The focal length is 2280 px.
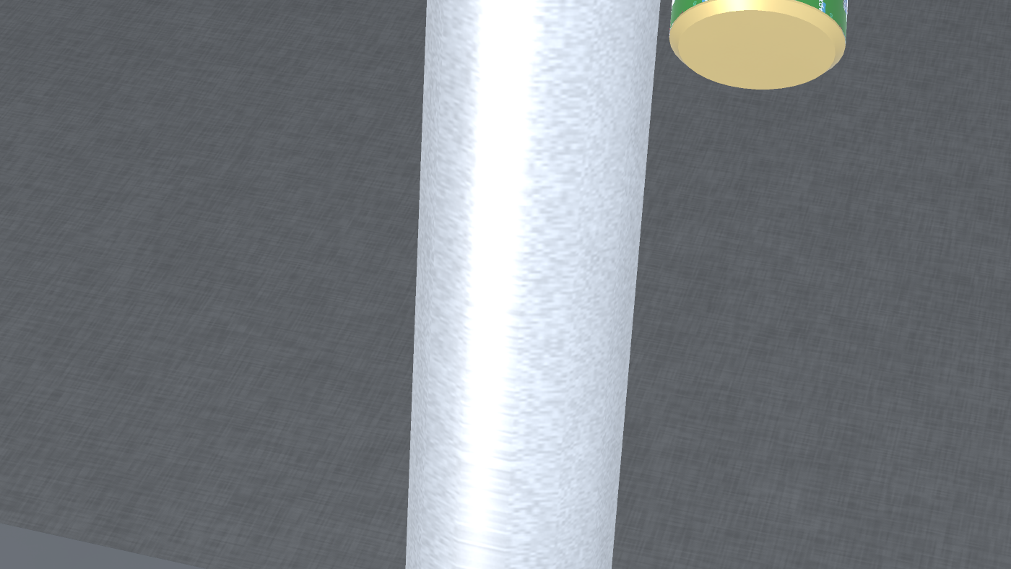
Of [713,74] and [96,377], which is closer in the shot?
[713,74]

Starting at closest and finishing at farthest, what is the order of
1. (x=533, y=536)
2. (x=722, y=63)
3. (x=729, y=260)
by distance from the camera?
(x=533, y=536) → (x=722, y=63) → (x=729, y=260)

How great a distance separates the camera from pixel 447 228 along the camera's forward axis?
1.570 feet

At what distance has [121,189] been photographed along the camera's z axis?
245.9cm

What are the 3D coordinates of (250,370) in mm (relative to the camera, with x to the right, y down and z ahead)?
(-249, 83, 2222)

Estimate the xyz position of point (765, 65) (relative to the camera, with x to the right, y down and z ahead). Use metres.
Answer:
(0.111, -0.093, 0.971)

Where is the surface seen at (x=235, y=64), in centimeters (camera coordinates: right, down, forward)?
(-31.4, -25.6, 266.0)

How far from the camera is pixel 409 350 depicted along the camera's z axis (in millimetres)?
2247

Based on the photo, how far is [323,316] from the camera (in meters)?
2.29

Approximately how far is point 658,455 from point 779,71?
1.18m

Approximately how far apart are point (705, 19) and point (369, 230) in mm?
1481

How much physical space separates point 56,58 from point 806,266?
0.92 m

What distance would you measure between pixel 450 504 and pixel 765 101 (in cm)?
214.0

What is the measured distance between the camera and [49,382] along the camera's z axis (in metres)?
2.20

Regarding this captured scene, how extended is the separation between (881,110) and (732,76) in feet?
5.40

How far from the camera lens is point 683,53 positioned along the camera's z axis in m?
0.97

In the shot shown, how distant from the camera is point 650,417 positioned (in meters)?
2.17

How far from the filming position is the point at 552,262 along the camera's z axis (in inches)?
18.64

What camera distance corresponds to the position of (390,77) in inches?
103.95

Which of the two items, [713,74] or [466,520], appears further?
[713,74]

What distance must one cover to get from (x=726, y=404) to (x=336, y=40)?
0.78 m

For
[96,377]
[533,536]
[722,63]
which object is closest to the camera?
[533,536]

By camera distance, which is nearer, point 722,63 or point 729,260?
point 722,63
